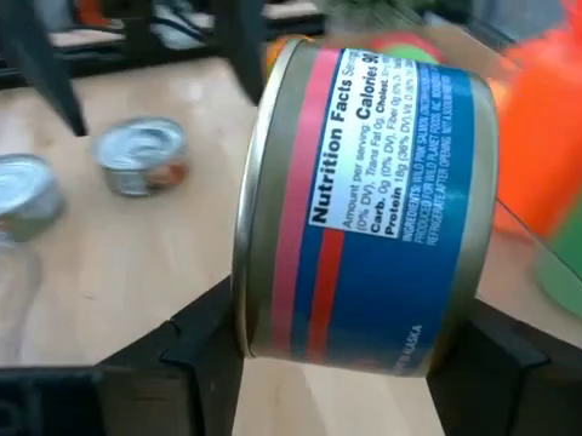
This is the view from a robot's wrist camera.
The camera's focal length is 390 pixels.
I'm trying to figure out how much farther back point (x=192, y=70) is than point (x=359, y=227). Any idea?
=> Approx. 48.3 centimetres
Point (x=532, y=142) vs point (x=167, y=332): is the first one nearer the camera? Reply YES or NO.
=> NO
Please compare point (x=484, y=95) and point (x=571, y=125) and say which is nearer to the camera.
=> Point (x=484, y=95)
how far away is point (x=452, y=122) from the camera in this shot
=> Approx. 7.3 centimetres
